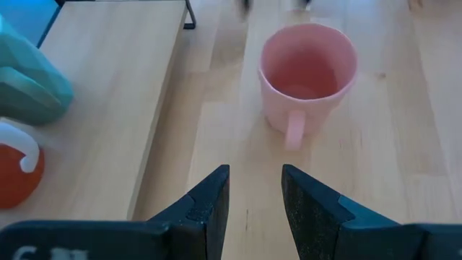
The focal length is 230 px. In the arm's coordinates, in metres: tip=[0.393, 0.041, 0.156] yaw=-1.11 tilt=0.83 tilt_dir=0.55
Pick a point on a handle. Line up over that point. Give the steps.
Handle: at (296, 126)
Where the gripper would land: (258, 217)
Error right in the image ≈ 0.039 m
Error up in the image ≈ 0.071 m
Image right, in the arm's axes = (cos(yaw), sin(yaw)) = (cos(-1.11), sin(-1.11)) = (0.445, -0.896)
Image up, in the arm's axes = (-sin(yaw), cos(yaw)) = (0.896, 0.445)
Move = error right × image right + error up × image up = 0.039 × (0.445, -0.896) + 0.071 × (0.896, 0.445) = (0.081, -0.003) m
Target = tip + move = (0.393, 0.041) + (0.081, -0.003) = (0.474, 0.038) m
Length of the move = √(0.081² + (-0.003)²) = 0.081 m
Lined up before moving (within 0.02 m)? 0.081 ≥ 0.02, so no
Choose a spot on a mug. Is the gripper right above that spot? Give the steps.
Mug: at (308, 62)
Where the gripper would land: (258, 217)
Error right in the image ≈ 0.064 m
Error up in the image ≈ 0.155 m
Image right, in the arm's axes = (cos(yaw), sin(yaw)) = (cos(-1.11), sin(-1.11)) = (0.445, -0.896)
Image up, in the arm's axes = (-sin(yaw), cos(yaw)) = (0.896, 0.445)
Move = error right × image right + error up × image up = 0.064 × (0.445, -0.896) + 0.155 × (0.896, 0.445) = (0.167, 0.012) m
Target = tip + move = (0.393, 0.041) + (0.167, 0.012) = (0.560, 0.053) m
Length of the move = √(0.167² + 0.012²) = 0.167 m
Lined up (within 0.02 m)? 0.167 ≥ 0.02, so no
